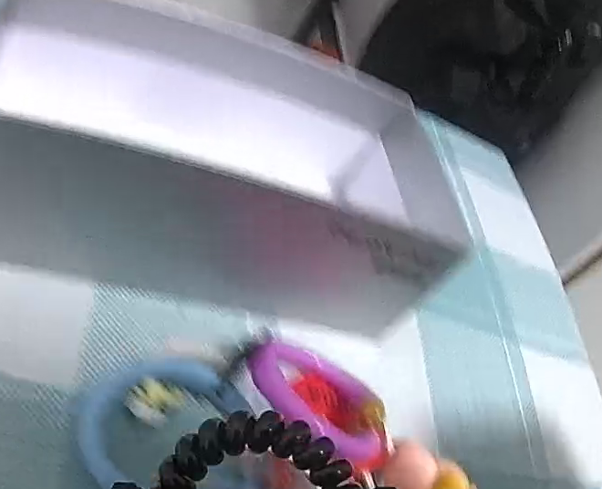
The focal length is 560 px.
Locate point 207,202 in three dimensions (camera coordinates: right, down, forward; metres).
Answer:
(-0.027, -0.013, 0.162)

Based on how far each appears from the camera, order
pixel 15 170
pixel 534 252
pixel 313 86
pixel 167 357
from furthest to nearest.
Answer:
1. pixel 534 252
2. pixel 313 86
3. pixel 167 357
4. pixel 15 170

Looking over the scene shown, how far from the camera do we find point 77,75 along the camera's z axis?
8.68 inches

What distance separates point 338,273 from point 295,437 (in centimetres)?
8.8

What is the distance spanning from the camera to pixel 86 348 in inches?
6.55

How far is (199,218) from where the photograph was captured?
0.167m

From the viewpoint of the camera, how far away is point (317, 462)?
0.108 meters

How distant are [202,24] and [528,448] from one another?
235mm

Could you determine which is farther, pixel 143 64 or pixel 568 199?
pixel 568 199

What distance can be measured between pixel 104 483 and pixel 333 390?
90 millimetres

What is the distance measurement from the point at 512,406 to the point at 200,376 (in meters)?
0.162

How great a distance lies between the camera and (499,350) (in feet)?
0.893

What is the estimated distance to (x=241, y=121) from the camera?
9.97 inches

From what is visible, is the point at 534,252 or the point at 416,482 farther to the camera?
the point at 534,252

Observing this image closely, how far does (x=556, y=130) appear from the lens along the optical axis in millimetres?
583

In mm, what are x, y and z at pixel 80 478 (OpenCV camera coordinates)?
(-62, 64, 138)

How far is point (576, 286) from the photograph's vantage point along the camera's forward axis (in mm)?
544

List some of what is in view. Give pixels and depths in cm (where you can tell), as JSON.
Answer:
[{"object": "open grey box", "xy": [162, 200], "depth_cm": 15.9}, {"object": "light blue ring", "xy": [94, 437]}, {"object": "small doll-like charm", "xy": [436, 483], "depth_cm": 17.2}, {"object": "purple ring", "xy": [281, 382]}]
